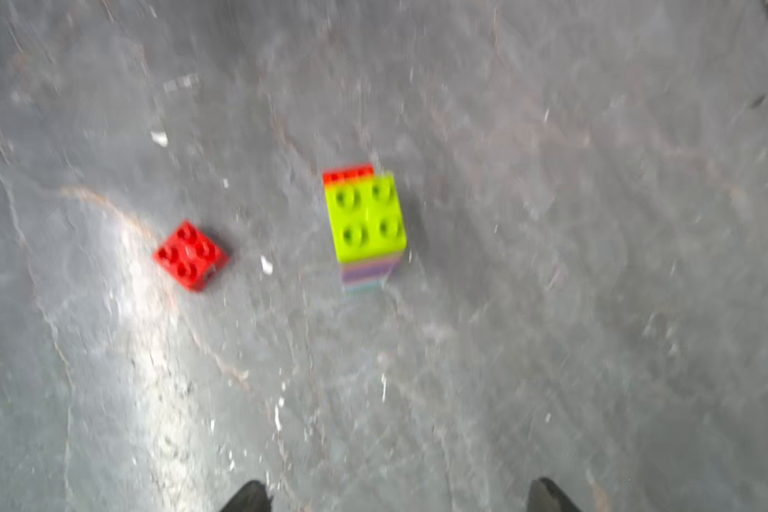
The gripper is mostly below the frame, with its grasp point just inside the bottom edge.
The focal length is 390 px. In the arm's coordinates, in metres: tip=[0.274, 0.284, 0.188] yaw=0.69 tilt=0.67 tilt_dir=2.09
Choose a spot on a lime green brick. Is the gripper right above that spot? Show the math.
Lime green brick: at (362, 202)
Spot straight below the gripper: (367, 400)
Error right in the image ≈ -0.010 m
Error up in the image ≈ 0.091 m
Image right, in the arm's axes = (cos(yaw), sin(yaw)) = (cos(0.69), sin(0.69)) = (0.771, 0.637)
Image up, in the arm's axes = (-sin(yaw), cos(yaw)) = (-0.637, 0.771)
Move = error right * image right + error up * image up = -0.010 * (0.771, 0.637) + 0.091 * (-0.637, 0.771) = (-0.066, 0.064) m
Goal = tip + move = (0.274, 0.284) + (-0.066, 0.064) = (0.208, 0.348) m
Length of the move = sqrt((-0.066)^2 + 0.064^2) = 0.092 m
Lined up (within 0.02 m)? 0.092 >= 0.02, so no
